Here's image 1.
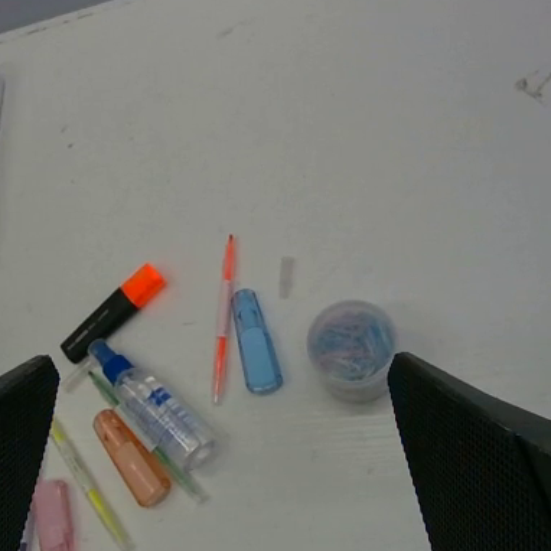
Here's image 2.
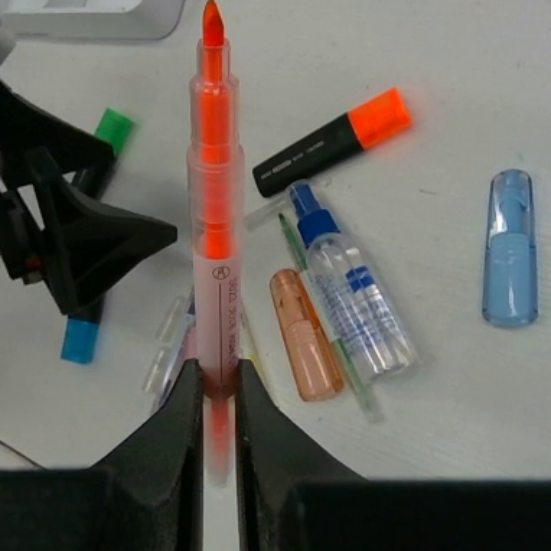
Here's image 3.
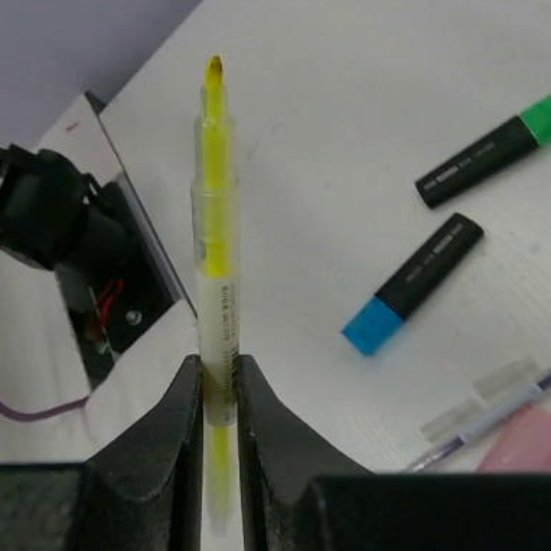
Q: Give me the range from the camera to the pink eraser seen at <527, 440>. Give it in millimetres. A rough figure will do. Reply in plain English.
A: I'd say 280 mm.
